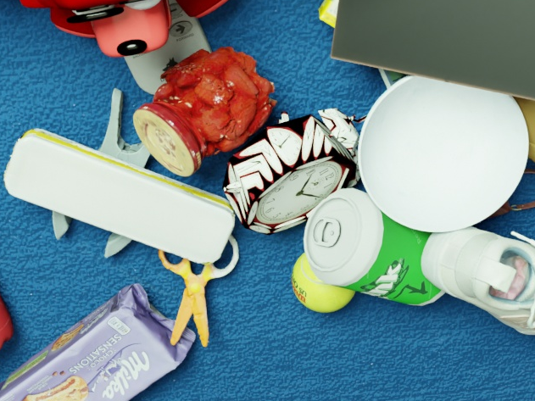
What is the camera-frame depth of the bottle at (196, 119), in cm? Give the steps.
Edges: (142, 143), (255, 60)
Physical span across the line of sight ≈ 12.1 cm
Span in pixels = √((255 - 142)² + (143 - 60)²) = 140 px
Focal length ≈ 780 px
Depth = focal length × physical span / span in pixels = 780 × 12.1 / 140 = 67.4 cm
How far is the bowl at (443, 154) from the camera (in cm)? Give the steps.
Edges: (357, 152), (529, 152)
Physical span across the line of sight ≈ 15.1 cm
Span in pixels = 529 - 357 = 172 px
Depth = focal length × physical span / span in pixels = 780 × 15.1 / 172 = 68.5 cm
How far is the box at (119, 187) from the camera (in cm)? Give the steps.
Edges: (10, 157), (228, 238)
Physical span across the line of sight ≈ 21.5 cm
Span in pixels = √((228 - 10)² + (238 - 157)²) = 233 px
Depth = focal length × physical span / span in pixels = 780 × 21.5 / 233 = 72.0 cm
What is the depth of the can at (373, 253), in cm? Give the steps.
Edges: (306, 257), (443, 293)
Physical span across the line of sight ≈ 13.1 cm
Span in pixels = √((443 - 306)² + (293 - 257)²) = 142 px
Depth = focal length × physical span / span in pixels = 780 × 13.1 / 142 = 72.0 cm
